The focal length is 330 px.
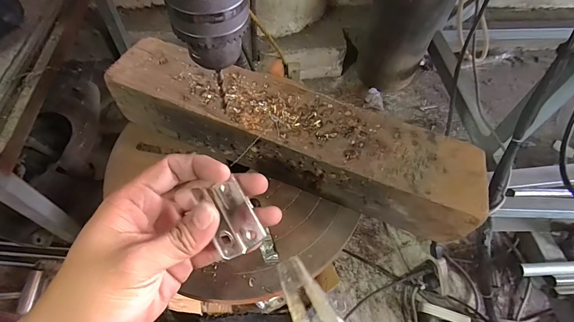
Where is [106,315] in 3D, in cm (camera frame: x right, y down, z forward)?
(-11.1, 9.5, 20.4)

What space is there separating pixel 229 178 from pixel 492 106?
1227 mm

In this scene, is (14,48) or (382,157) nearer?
(382,157)

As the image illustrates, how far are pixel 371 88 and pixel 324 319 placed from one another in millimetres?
1056

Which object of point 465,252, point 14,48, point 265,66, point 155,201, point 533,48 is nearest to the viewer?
point 155,201

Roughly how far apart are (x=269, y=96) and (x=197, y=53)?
0.425 feet

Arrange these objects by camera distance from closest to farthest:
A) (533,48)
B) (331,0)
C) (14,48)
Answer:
(14,48)
(331,0)
(533,48)

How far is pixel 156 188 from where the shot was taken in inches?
9.98

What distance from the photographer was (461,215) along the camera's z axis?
12.27 inches

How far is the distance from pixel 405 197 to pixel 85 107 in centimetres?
91.0

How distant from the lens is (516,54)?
4.319ft

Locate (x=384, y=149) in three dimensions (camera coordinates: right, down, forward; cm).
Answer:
(9.8, -1.1, 33.7)

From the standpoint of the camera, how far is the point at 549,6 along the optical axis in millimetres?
1264

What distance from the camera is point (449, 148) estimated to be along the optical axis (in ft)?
1.112

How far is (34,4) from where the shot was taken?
2.612 feet

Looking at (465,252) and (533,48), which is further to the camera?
(533,48)

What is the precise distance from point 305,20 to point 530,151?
87.8 centimetres

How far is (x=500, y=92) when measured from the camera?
1.220 metres

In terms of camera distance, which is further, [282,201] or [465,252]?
[465,252]

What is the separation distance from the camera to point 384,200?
13.37 inches

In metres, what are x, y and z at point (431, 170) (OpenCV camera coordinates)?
(0.141, 0.009, 0.325)

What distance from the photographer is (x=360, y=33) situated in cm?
120.1

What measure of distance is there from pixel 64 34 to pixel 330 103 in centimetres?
73.4
